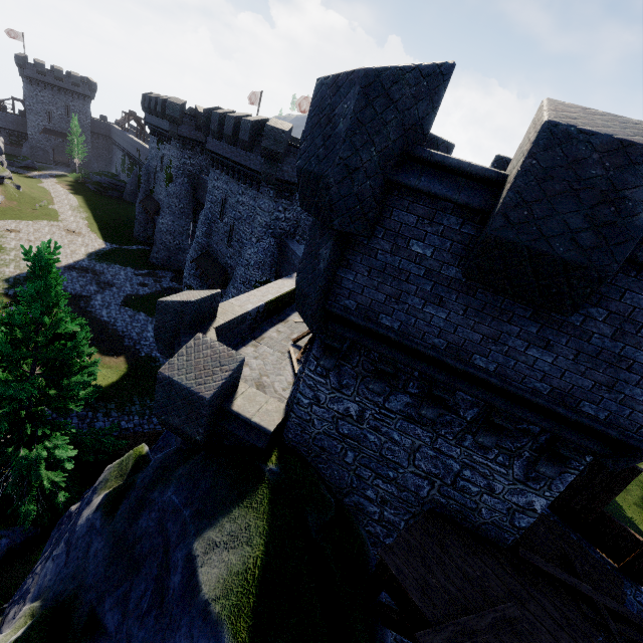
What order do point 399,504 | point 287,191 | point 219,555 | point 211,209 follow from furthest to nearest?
point 211,209 → point 287,191 → point 399,504 → point 219,555

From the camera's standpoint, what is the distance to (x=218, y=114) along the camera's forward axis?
23.4m

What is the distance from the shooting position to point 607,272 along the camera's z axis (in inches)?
136

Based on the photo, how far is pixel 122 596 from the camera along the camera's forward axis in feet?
22.0

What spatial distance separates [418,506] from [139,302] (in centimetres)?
3034

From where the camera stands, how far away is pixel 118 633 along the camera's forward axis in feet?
20.7

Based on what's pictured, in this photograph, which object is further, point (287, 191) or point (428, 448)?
point (287, 191)

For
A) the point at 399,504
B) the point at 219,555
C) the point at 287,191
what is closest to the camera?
the point at 219,555

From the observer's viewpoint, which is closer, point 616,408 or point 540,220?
point 540,220

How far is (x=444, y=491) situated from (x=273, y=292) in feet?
32.9

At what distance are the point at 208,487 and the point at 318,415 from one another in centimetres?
286

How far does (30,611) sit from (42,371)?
7322 mm

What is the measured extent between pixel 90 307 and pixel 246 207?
15909 millimetres

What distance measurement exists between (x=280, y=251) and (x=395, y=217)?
2012 centimetres

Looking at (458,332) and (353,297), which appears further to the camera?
(353,297)

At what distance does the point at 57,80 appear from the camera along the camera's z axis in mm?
60500

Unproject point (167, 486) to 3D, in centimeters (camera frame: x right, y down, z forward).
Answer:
(-352, 378, 735)

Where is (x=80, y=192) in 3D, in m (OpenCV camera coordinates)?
(-40.42, -21.68, 54.00)

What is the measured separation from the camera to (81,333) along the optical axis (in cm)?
1075

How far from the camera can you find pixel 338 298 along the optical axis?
205 inches

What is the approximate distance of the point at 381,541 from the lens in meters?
7.16

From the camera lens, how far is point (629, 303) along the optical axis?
3.90 m

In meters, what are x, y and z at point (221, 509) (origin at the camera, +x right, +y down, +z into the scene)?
(-2.00, 3.77, 6.43)
